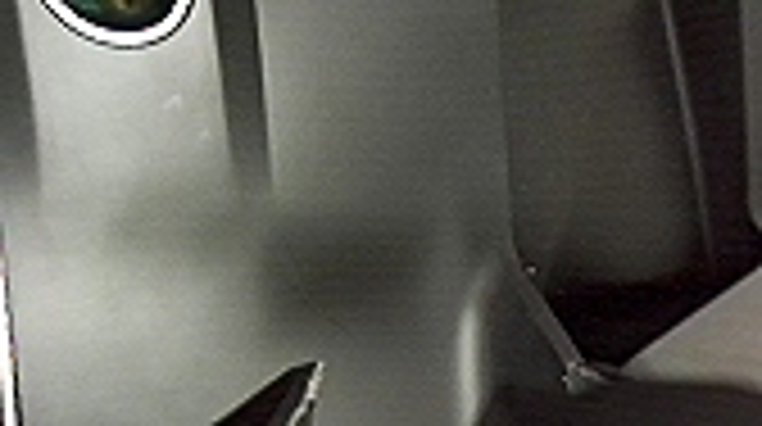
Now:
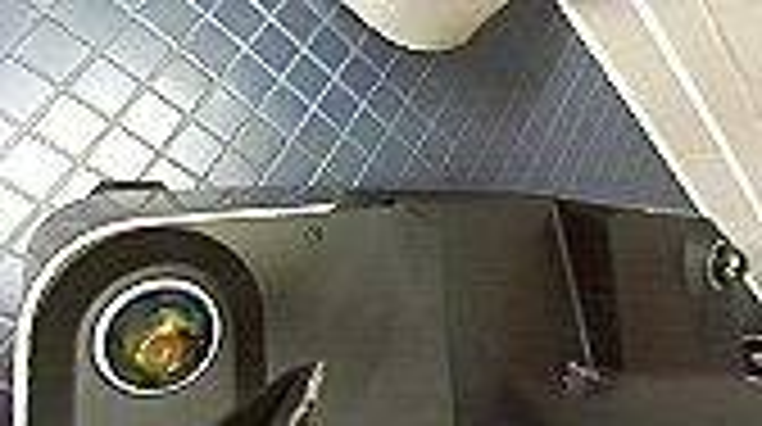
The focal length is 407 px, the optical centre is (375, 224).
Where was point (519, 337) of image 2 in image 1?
[599, 110]
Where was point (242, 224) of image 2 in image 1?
out of view
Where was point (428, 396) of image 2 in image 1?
[473, 129]
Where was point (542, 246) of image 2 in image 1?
[636, 6]
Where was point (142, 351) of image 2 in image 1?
out of view
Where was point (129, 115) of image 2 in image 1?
out of view
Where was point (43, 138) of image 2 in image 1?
out of view
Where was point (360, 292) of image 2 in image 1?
out of view
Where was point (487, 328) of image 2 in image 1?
[556, 93]
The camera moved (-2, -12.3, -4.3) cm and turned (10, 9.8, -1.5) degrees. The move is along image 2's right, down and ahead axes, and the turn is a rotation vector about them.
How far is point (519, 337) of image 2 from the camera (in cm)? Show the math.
Match in image 1: (599, 110)
Lens distortion: small
With the camera's turn undone = (599, 110) rotated by (-10, -9.8, 1.5) degrees = (512, 194)
Parallax in y = 194 − 337 = -143 px
Pixels from centre = 194 − 224 = -30 px
Depth = (focal length × move down − pixels from centre × move ahead) / parallax = (407 × (-12.3) − (-30) × (-4.3)) / (-143) = (-5006.1 − 129) / (-143) = -5135.1 / (-143) = 35.9 cm
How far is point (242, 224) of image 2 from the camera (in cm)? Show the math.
Match in image 1: out of view, so can't triangulate
Estimated depth ≈ 22.6 cm
